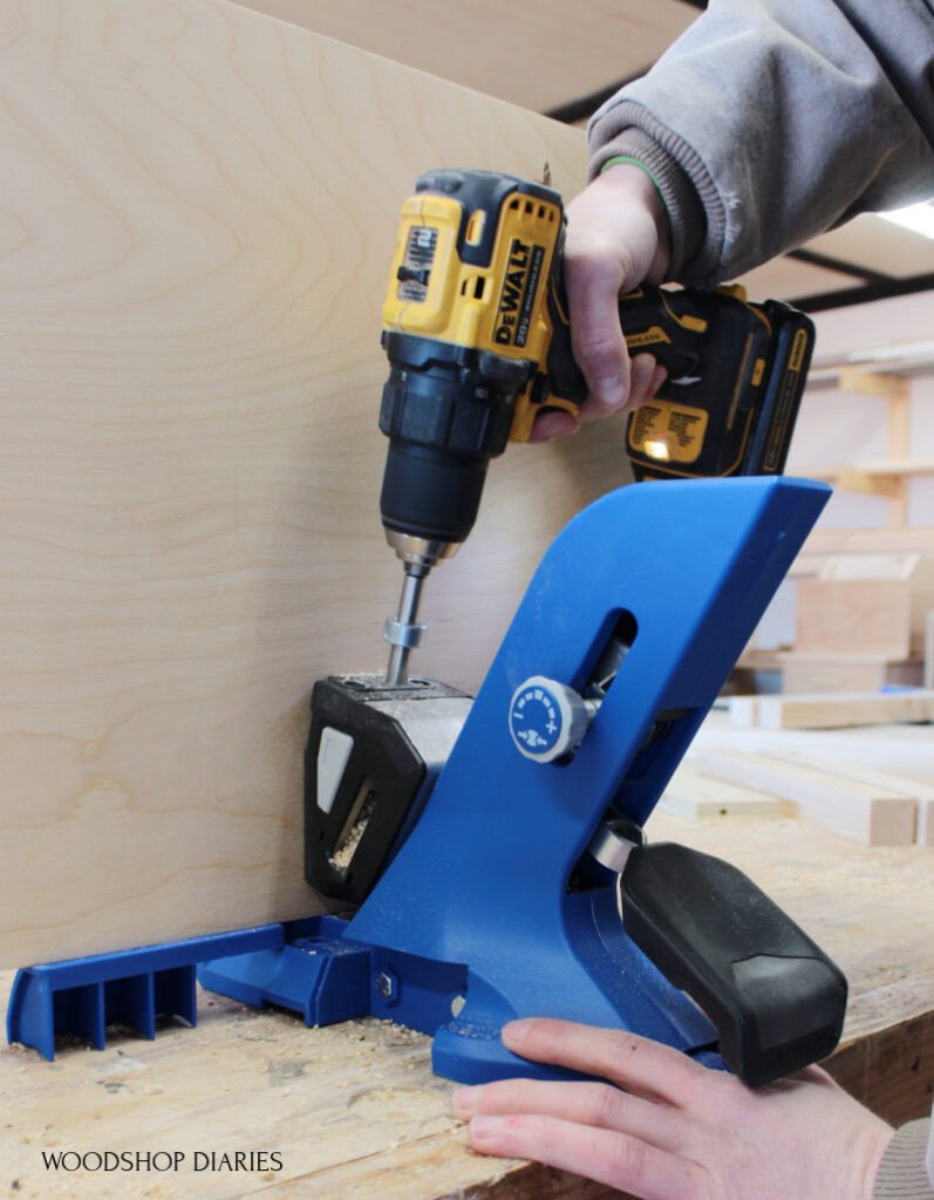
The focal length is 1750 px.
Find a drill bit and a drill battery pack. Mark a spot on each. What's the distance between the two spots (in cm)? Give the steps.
Drill bit: at (404, 626), depth ≈ 76.5 cm
Drill battery pack: at (716, 382), depth ≈ 85.1 cm
Gap across the image ≈ 18.9 cm
Depth gap = 85.1 − 76.5 = 8.6 cm
Straight-line distance = √(gap across the image² + depth gap²) = √(18.9² + 8.6²) = 20.8 cm
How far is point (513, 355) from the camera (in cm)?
72.4
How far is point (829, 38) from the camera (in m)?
0.838
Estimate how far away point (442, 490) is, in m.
0.734
